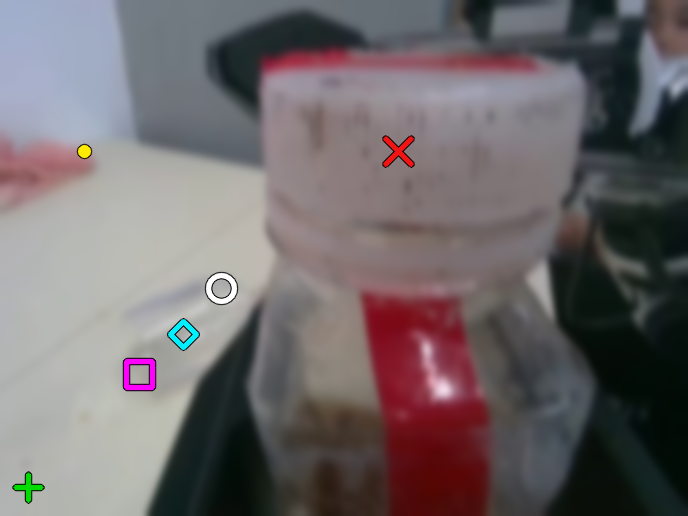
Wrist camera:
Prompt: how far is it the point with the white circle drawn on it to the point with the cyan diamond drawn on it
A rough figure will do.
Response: 0.04 meters

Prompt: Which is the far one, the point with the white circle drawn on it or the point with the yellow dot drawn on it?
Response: The point with the yellow dot drawn on it

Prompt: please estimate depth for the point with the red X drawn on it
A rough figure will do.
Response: 0.06 meters

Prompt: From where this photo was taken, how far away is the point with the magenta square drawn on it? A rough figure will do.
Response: 0.30 meters

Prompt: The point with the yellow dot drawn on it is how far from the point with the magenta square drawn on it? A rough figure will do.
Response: 0.46 meters

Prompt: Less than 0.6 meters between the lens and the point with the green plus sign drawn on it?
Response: Yep

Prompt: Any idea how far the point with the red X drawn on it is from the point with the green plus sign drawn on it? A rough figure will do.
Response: 0.29 meters

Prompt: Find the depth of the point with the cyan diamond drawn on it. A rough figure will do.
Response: 0.29 meters

